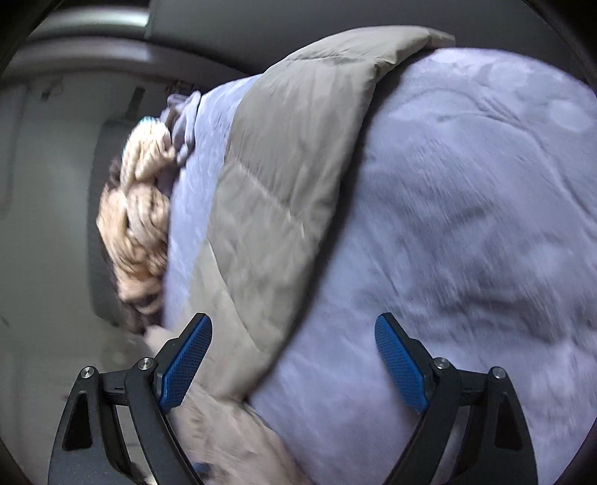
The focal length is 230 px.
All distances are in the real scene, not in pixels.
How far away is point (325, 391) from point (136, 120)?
184.6 centimetres

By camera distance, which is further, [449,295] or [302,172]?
[302,172]

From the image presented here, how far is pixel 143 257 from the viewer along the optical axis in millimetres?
568

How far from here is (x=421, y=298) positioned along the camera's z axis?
9.0cm

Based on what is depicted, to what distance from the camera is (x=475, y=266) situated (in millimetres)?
67

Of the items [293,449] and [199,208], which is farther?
[199,208]

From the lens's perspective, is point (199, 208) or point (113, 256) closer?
point (199, 208)

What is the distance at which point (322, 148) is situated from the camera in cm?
10.7

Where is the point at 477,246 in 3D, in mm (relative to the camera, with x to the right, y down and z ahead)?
(69, -3, 65)

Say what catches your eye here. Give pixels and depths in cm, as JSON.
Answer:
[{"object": "outstretched sleeve", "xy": [276, 179], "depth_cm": 13.6}, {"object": "bedspread", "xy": [465, 223], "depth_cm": 7.0}]

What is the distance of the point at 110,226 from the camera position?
0.53m

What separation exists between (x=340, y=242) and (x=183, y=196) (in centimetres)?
35.0

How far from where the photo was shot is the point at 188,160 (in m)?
0.38

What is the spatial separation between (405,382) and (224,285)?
172 millimetres

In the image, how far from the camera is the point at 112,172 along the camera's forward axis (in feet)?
1.78

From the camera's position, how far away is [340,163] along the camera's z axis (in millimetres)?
107

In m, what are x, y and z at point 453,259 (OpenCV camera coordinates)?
(0.064, 0.002, 0.076)
